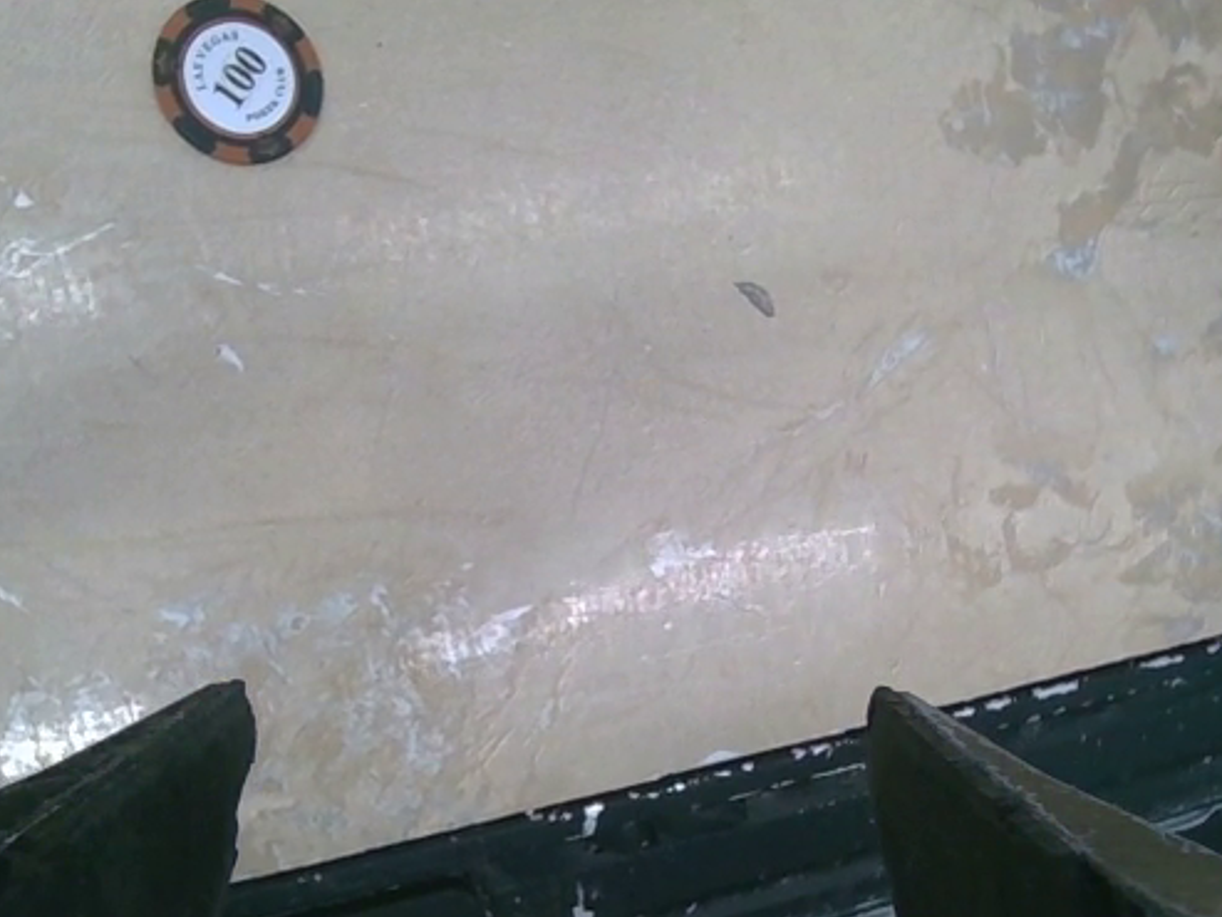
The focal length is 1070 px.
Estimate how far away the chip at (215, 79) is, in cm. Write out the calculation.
Physical span ≈ 3.9 cm
Edge pixels: (154, 79), (320, 79)
Span in the image = 320 − 154 = 166 px
Depth = focal length × physical span ÷ span in the image = 1070 × 3.9 ÷ 166 = 25.1 cm
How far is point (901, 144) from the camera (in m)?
0.317
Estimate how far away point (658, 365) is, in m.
0.307
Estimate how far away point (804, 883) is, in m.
0.347
